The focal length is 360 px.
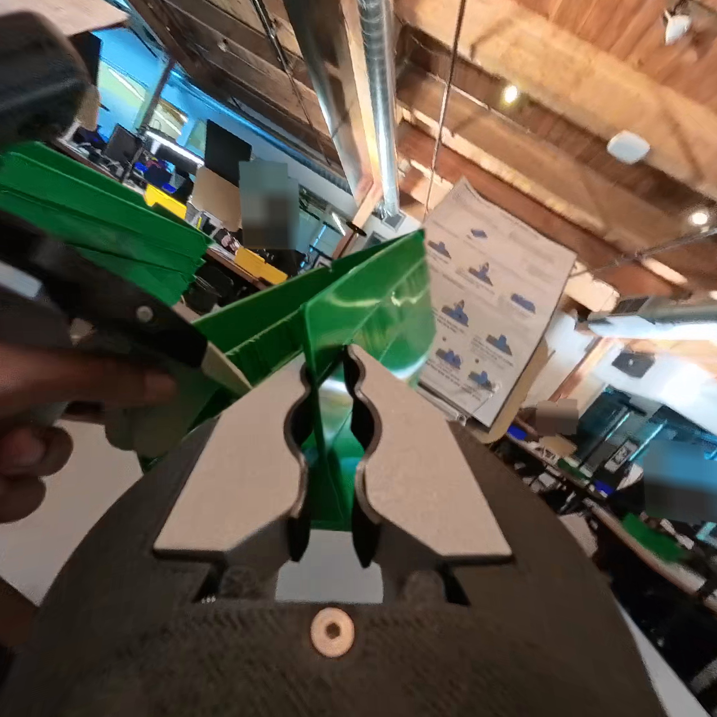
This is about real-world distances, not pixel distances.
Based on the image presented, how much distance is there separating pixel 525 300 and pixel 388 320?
559mm

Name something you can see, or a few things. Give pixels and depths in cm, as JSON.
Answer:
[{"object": "instruction board", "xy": [496, 305], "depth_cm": 65.8}]

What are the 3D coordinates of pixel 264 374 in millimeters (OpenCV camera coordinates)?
(-67, 13, 248)

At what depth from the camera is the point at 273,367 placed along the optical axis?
0.845 feet

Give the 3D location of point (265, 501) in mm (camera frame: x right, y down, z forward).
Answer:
(-19, 29, 70)

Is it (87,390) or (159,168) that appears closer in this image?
(87,390)

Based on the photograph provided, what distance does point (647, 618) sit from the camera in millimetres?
2196

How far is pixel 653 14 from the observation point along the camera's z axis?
264.1 cm

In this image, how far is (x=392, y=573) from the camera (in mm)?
72

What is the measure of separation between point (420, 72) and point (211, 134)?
3.454 meters

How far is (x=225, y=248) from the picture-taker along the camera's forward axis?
2599 mm

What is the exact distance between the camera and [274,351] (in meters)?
0.262

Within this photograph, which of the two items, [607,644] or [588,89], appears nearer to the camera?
[607,644]

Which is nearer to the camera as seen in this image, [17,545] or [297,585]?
[17,545]

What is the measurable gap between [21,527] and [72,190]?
0.847 feet

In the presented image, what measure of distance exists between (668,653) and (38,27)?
12.357ft

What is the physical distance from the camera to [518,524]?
69 mm

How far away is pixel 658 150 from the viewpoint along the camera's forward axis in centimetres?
304.5
